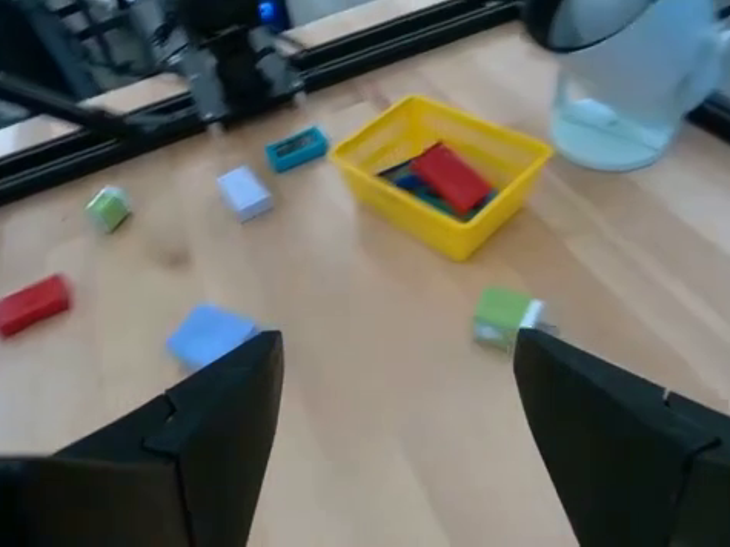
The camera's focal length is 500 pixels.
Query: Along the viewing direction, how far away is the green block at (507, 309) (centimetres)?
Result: 33.0 centimetres.
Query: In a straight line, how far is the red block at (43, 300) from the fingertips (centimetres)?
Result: 42.9 centimetres.
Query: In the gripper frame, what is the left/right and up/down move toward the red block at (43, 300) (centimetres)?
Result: 28.5 centimetres to the left, 12.1 centimetres down.
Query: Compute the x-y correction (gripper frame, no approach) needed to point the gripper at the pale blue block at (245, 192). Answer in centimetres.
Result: 12.0 centimetres to the left, 4.4 centimetres down.
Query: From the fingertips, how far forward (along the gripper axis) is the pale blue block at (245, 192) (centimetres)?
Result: 37.8 centimetres.
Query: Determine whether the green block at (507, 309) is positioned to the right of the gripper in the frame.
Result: Yes.
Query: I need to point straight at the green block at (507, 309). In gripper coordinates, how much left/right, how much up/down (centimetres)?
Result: 8.8 centimetres to the right, 8.5 centimetres down.
